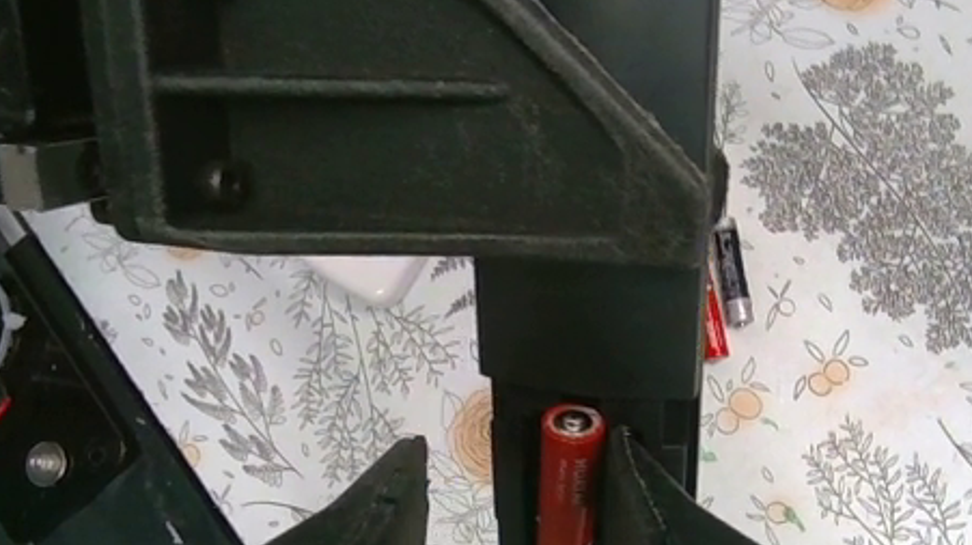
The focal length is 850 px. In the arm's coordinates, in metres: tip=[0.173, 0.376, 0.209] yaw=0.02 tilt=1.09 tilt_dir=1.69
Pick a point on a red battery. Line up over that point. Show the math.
Red battery: at (574, 429)
Where the gripper would land: (517, 456)
Offset right in the picture ≈ 0.011 m
Offset up in the picture ≈ 0.004 m
Picture right, in the arm's axes = (cos(yaw), sin(yaw)) = (cos(0.02), sin(0.02)) = (1.000, 0.020)
Picture up, in the arm's axes = (-sin(yaw), cos(yaw)) = (-0.020, 1.000)
Move = offset right · picture right + offset up · picture up = 0.011 · (1.000, 0.020) + 0.004 · (-0.020, 1.000) = (0.011, 0.004) m
Target = tip + move = (0.173, 0.376) + (0.011, 0.004) = (0.184, 0.380) m
Length of the move = √(0.011² + 0.004²) = 0.012 m
Lined up before moving (within 0.02 m)? 0.012 < 0.02, so yes
